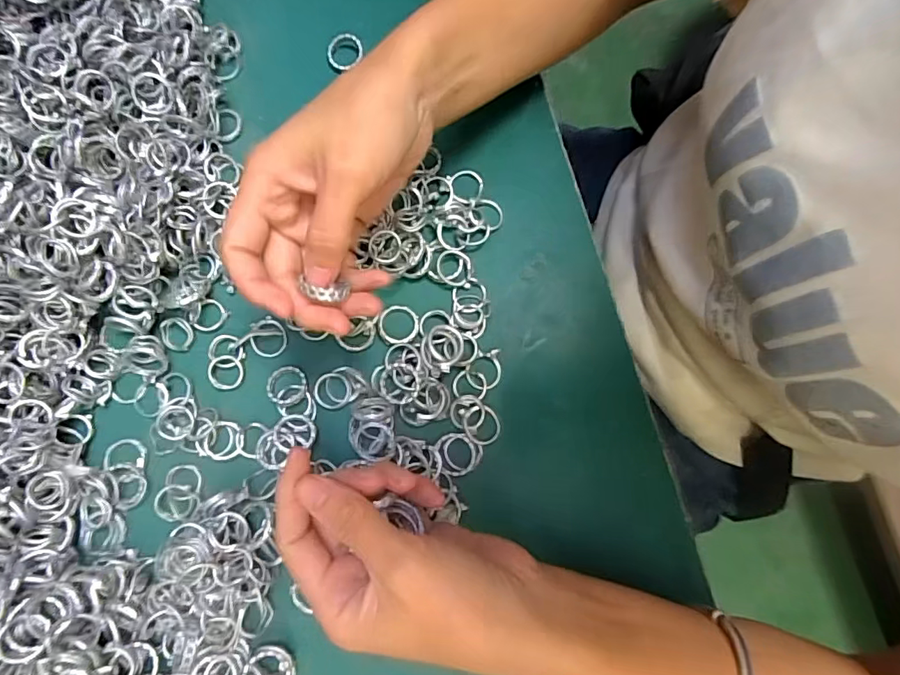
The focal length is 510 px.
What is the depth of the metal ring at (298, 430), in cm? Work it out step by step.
Edge pixels: (274, 430), (317, 430)
Physical size ~ 2.4 cm
Size in pixels = 317 - 274 = 43 px
Depth = focal length * physical size / size in pixels = 510 * 2.4 / 43 = 28.5 cm
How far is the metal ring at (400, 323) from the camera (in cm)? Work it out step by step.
Edge pixels: (376, 325), (418, 325)
Physical size ~ 2.5 cm
Size in pixels = 418 - 376 = 42 px
Depth = focal length * physical size / size in pixels = 510 * 2.5 / 42 = 30.4 cm
